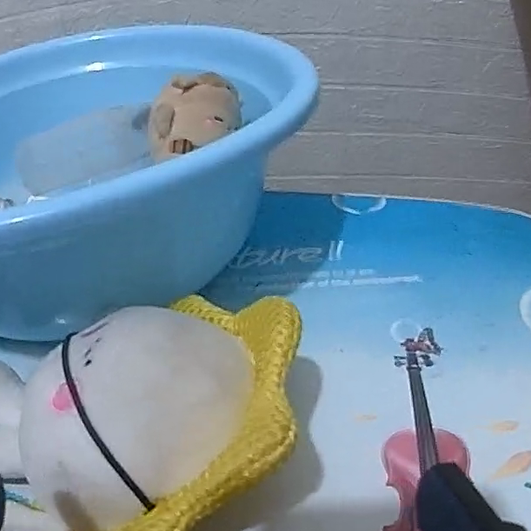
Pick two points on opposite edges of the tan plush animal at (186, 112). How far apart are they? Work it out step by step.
Real span ≈ 4.7 cm
Endpoints: (148, 125), (237, 95)
Span in the image = √((237 - 148)² + (125 - 95)²) = 94 px
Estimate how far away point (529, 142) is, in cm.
71.2
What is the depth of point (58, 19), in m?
0.638
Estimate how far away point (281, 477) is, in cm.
19.0
